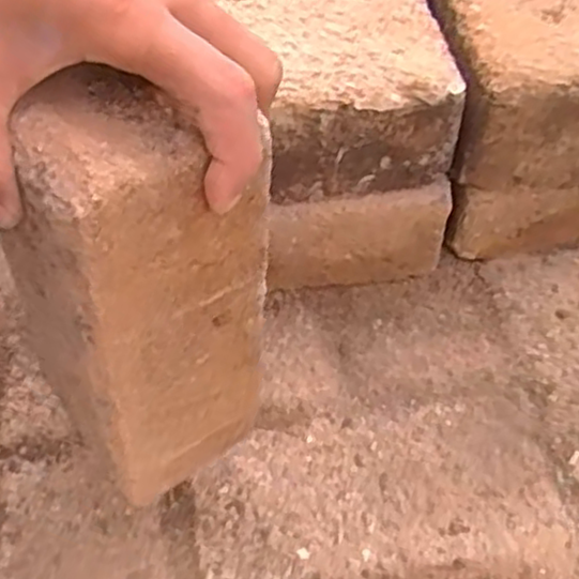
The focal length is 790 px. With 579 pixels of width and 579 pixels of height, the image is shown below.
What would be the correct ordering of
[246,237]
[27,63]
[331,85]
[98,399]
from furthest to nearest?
[331,85] → [98,399] → [246,237] → [27,63]

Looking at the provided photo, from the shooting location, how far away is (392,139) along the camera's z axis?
439mm

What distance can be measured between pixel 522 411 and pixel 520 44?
8.28 inches

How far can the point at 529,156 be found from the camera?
46.1 centimetres

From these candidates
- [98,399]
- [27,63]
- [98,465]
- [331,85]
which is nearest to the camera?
[27,63]

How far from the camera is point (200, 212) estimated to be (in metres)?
0.264

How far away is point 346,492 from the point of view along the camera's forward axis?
0.454 meters

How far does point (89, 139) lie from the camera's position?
0.245 metres

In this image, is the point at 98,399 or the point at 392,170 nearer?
the point at 98,399

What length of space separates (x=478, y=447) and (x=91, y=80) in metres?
0.317

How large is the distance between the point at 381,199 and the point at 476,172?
5.6cm

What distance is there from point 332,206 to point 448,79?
9.7 centimetres

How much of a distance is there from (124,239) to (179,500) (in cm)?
23.9

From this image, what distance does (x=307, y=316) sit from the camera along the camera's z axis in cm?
52.2

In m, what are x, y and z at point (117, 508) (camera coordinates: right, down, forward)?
(-0.097, 0.123, 0.442)

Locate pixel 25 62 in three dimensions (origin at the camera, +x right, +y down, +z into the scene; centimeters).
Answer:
(-8.1, -6.9, 23.4)

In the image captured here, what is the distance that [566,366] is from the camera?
0.506 metres

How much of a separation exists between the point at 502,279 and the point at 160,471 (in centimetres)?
28.6

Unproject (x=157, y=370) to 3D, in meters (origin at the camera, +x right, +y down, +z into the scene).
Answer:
(-0.053, 0.032, 0.314)

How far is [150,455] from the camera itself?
0.356m

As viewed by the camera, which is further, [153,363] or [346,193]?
[346,193]

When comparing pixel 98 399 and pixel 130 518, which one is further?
pixel 130 518

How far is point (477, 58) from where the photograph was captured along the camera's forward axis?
0.439 metres
